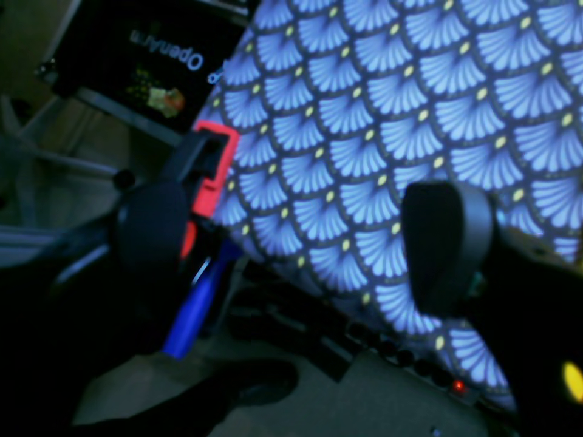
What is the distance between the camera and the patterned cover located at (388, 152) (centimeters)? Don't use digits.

Eighteen centimetres.

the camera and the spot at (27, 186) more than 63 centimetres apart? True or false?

True.

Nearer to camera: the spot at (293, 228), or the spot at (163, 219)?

The spot at (163, 219).

